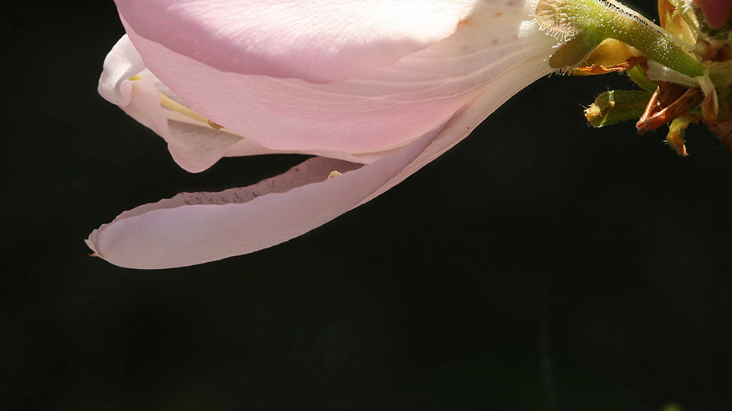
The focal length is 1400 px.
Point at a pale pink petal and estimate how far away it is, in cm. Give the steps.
Position in the image: (282, 198)
Edge pixels: (106, 259), (538, 74)
Size in pixels = √((538 - 106)² + (259 - 74)²) = 470 px
Physical size ≈ 3.9 cm
Depth = focal length × physical size / size in pixels = 1400 × 3.9 / 470 = 11.6 cm
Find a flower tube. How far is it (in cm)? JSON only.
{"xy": [299, 60], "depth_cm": 10.7}
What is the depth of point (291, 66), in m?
0.107
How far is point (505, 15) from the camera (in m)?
0.117
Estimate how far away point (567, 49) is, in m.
0.116
